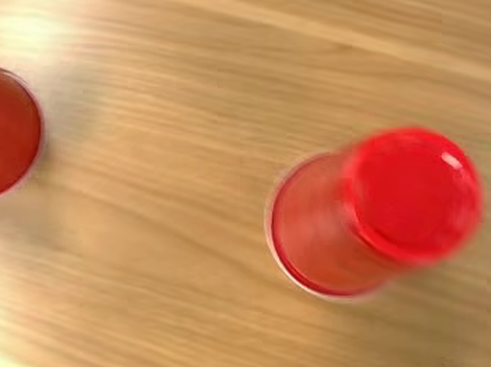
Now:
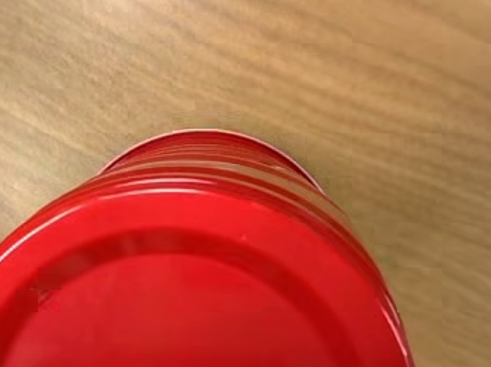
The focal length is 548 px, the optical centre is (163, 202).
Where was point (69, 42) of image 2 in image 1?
out of view
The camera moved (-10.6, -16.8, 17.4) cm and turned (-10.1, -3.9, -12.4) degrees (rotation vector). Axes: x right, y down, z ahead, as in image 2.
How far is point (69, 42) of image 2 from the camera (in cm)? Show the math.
Same point in image 1: out of view, so can't triangulate
Depth ≈ 19.2 cm
